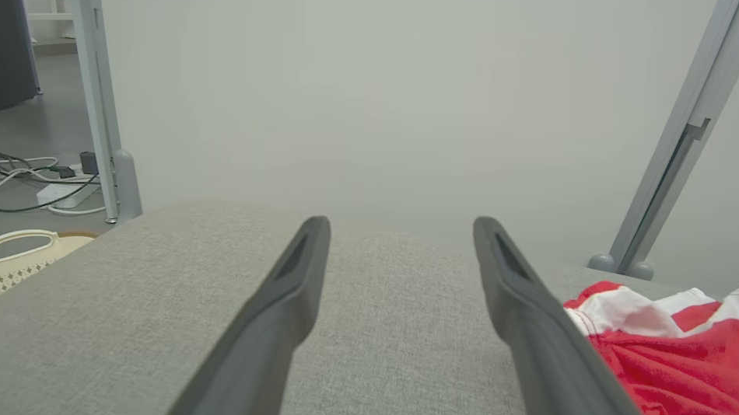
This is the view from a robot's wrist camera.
more remote of the spot at (589, 158) and the spot at (70, 259): The spot at (589, 158).
depth to the slanted frame post at (694, 127): 530 mm.
the spot at (62, 406) z-depth: 214 mm.
depth at the spot at (311, 157): 735 mm.
the spot at (242, 375)-to-spot at (137, 236) depth gap: 319 mm.
measured distance the slanted frame post at (694, 127) to the spot at (70, 259): 798 mm.
sensor-to-spot at (274, 16) distance: 641 mm.
the spot at (242, 375) → the spot at (137, 236) length: 375 mm.
